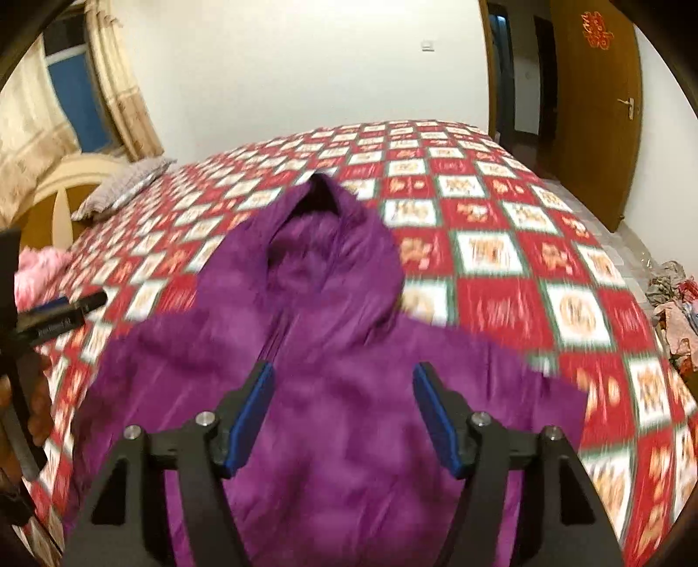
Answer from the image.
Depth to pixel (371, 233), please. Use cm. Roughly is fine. roughly 30 centimeters
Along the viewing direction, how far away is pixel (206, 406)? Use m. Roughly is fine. roughly 0.19 meters
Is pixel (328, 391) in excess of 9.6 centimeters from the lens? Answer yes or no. yes
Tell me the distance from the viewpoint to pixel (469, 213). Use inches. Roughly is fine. roughly 13 inches
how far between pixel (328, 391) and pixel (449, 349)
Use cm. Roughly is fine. roughly 9 centimeters
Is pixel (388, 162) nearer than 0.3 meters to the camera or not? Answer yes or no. no
